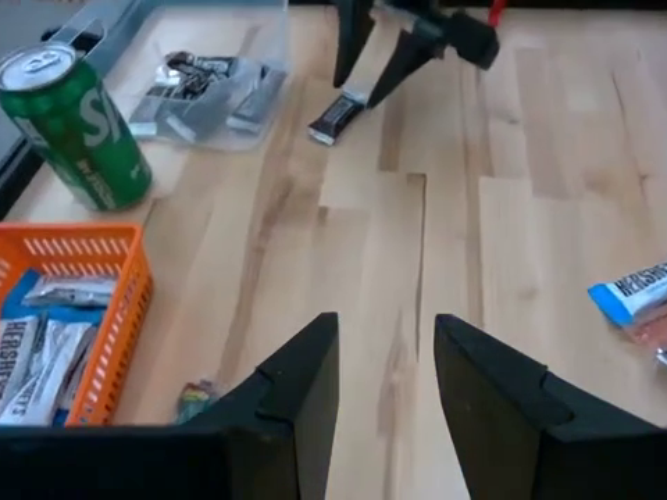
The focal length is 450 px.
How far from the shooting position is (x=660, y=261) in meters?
0.319

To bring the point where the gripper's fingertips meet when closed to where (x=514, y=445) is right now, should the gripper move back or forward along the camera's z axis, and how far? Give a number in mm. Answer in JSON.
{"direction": "back", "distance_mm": 44}

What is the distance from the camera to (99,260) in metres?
0.325

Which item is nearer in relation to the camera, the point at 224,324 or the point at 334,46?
the point at 224,324

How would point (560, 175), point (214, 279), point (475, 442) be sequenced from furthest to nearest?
point (560, 175)
point (214, 279)
point (475, 442)

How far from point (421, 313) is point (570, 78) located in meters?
0.311

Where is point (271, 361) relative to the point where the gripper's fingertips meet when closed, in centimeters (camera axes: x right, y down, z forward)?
(-2.4, -0.1, -3.1)

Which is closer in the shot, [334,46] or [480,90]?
[480,90]

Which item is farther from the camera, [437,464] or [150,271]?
[150,271]

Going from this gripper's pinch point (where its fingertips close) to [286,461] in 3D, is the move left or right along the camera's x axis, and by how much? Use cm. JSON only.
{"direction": "left", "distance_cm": 1.9}

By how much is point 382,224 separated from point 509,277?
0.340 feet

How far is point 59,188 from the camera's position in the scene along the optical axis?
0.410 metres

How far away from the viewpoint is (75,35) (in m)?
0.428

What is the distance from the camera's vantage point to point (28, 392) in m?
0.271

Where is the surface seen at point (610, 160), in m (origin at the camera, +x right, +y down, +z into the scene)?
(0.239, -0.077, 0.379)

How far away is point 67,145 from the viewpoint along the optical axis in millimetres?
321

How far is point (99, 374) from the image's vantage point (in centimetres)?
26.4

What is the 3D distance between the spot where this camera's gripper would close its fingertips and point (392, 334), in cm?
20.2

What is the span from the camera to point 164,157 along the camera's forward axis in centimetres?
42.3

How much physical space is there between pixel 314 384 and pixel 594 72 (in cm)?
50.6

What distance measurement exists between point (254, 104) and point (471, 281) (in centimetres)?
26.7

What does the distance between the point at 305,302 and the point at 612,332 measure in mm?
210

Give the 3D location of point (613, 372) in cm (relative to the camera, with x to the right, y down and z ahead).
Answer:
(17.7, 7.8, 27.7)

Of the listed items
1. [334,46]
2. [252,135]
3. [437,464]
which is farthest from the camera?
[334,46]

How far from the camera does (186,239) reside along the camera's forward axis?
1.203 ft

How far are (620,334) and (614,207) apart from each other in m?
0.112

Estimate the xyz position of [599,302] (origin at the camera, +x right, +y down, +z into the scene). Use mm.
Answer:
(183, 36, 302)
